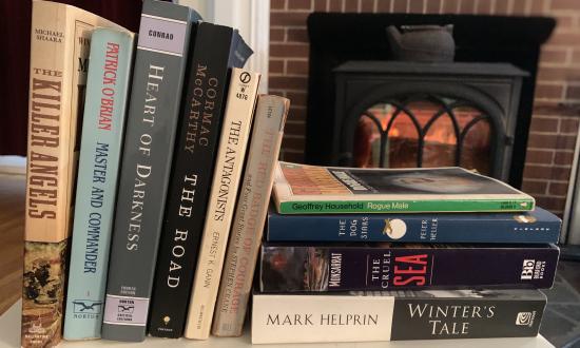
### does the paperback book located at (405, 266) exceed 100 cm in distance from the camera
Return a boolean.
false

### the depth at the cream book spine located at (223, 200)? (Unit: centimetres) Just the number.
47.0

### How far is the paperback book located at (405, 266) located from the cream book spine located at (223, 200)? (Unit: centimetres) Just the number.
13.5

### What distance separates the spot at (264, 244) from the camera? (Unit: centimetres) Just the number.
47.7

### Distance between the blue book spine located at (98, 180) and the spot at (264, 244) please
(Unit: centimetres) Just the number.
11.8

